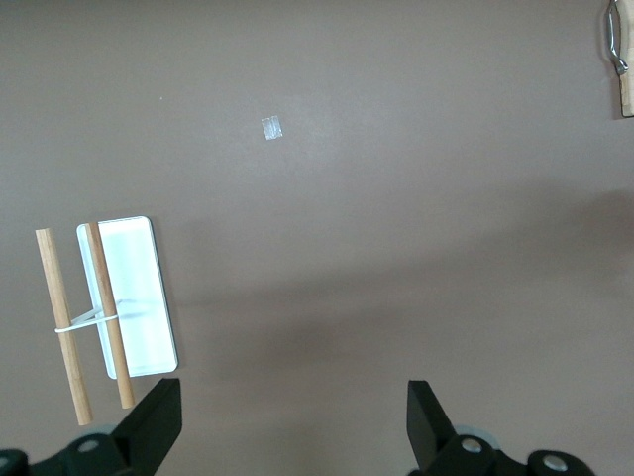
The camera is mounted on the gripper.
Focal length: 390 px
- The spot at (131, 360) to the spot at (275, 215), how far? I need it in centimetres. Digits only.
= 31.5
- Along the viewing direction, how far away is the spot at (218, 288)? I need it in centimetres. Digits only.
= 57.7
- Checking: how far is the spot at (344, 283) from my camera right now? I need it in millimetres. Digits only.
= 580
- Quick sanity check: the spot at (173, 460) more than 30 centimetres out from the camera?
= yes
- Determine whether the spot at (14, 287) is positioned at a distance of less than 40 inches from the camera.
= yes
